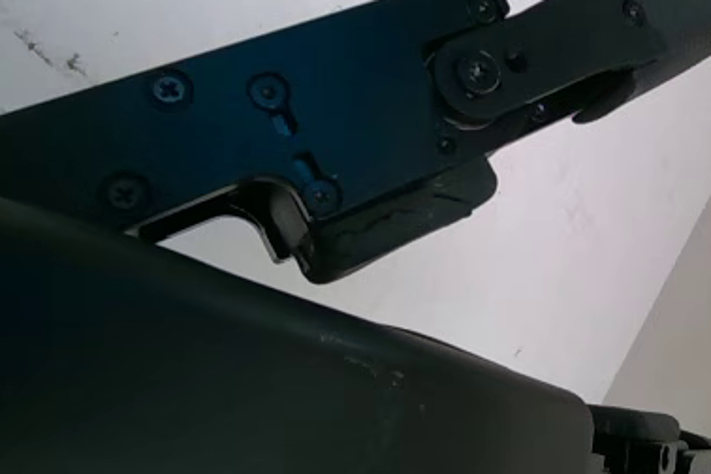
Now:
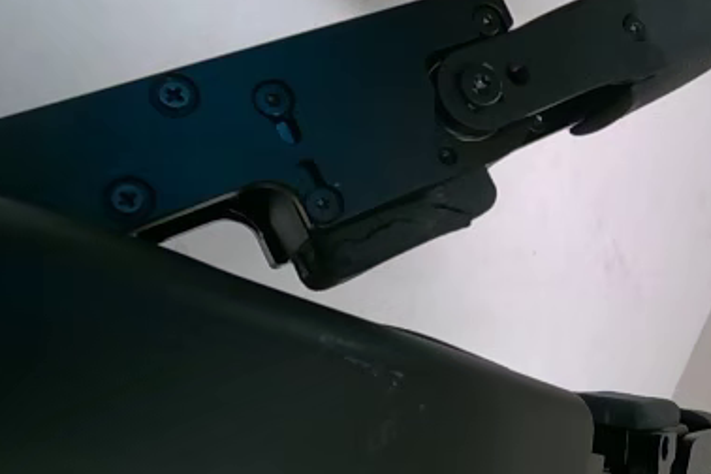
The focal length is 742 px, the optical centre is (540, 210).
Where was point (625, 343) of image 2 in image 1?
[586, 293]
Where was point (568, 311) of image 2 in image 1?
[531, 256]
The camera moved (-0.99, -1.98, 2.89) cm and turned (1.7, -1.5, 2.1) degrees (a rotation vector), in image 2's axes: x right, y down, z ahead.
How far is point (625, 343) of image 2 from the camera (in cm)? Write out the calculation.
In image 1: (586, 293)
Lens distortion: small
Without the rotation = (586, 293) rotated by (-1.7, 1.5, -2.1) degrees = (609, 313)
Shift in y = 313 - 343 = -30 px
Pixels from centre = 313 - 210 = 103 px
Depth = (focal length * move down - pixels from centre * move ahead) / shift = (742 * (-1.98) - 103 * 2.89) / (-30) = (-1469.16 - 297.67) / (-30) = -1766.83 / (-30) = 58.9 cm
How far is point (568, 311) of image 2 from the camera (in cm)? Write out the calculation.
In image 1: (531, 256)
Lens distortion: small
Without the rotation = (531, 256) rotated by (-1.7, 1.5, -2.1) degrees = (553, 278)
Shift in y = 278 - 311 = -33 px
Pixels from centre = 278 - 210 = 68 px
Depth = (focal length * move down - pixels from centre * move ahead) / shift = (742 * (-1.98) - 68 * 2.89) / (-33) = (-1469.16 - 196.52) / (-33) = -1665.68 / (-33) = 50.5 cm
